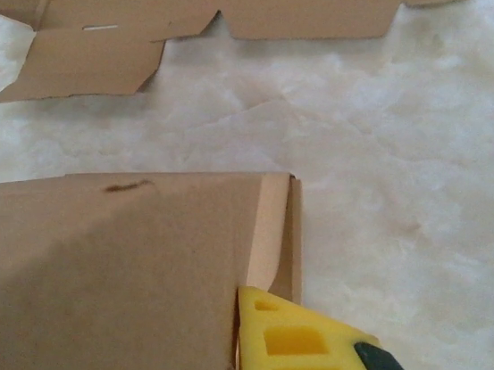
Q1. Quick check: fingertips to the paper box @ x=103, y=14, along the approach axis, how far?
A1. Along where the gripper points, the separation between its tips and the paper box @ x=103, y=14 is 32.0 cm.

Q2. Where is the paper box @ x=103, y=14 left-right relative to the gripper fingers, and how far?
A2. The left/right gap between the gripper fingers and the paper box @ x=103, y=14 measures 12.7 cm to the left.

